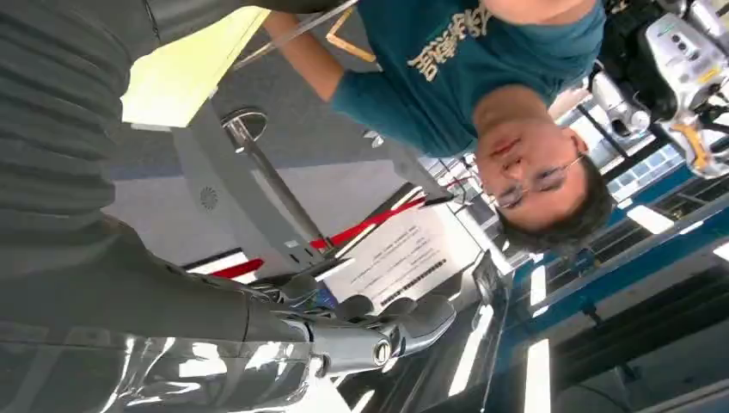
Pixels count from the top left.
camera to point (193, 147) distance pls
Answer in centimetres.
151.4 centimetres
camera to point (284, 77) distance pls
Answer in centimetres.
211.6 centimetres
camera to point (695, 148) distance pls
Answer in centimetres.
154.2 centimetres
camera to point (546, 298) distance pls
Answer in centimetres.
394.2 centimetres
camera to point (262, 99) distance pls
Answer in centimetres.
214.9 centimetres
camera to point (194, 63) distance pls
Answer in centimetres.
54.9 centimetres
